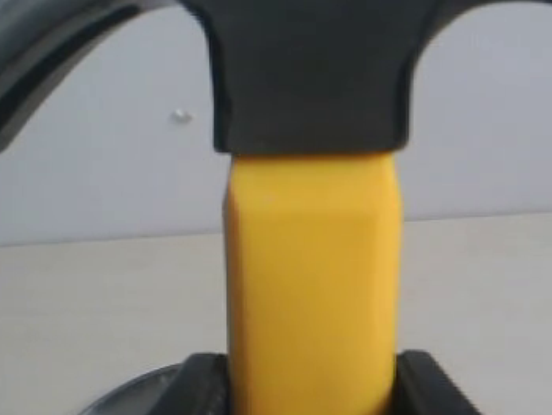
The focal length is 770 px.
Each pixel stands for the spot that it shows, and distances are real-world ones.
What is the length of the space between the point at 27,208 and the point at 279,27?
32.11 inches

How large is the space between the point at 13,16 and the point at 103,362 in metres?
0.602

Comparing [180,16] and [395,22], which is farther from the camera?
[180,16]

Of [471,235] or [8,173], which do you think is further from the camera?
[8,173]

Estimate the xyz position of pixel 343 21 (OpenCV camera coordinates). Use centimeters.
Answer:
(0.7, -2.1, 8.5)

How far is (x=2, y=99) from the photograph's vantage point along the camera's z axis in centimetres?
10.5

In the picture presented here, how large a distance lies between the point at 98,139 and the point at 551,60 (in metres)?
0.429

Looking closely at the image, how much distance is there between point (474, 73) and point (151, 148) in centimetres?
32.2

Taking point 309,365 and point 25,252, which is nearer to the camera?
point 309,365

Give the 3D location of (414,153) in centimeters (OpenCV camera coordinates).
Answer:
(11.1, -4.4, 61.7)

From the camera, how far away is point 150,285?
28.87 inches

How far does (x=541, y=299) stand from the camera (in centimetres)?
53.3

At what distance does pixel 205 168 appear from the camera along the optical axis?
729mm

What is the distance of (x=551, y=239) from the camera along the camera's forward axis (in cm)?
57.8

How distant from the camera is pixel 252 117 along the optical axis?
9.2 centimetres

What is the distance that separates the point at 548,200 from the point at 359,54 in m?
0.550

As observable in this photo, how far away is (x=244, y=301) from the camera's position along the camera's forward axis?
0.315 feet

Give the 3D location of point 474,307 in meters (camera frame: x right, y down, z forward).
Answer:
(0.141, 0.071, 0.551)

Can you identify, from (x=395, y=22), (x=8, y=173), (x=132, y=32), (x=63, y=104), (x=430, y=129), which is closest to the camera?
(x=395, y=22)

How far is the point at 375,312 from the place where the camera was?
0.095 metres

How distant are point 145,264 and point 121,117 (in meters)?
0.148

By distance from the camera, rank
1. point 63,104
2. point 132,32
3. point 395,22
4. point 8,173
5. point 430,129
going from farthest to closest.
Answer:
point 8,173 > point 63,104 > point 132,32 > point 430,129 > point 395,22

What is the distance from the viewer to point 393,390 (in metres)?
0.105
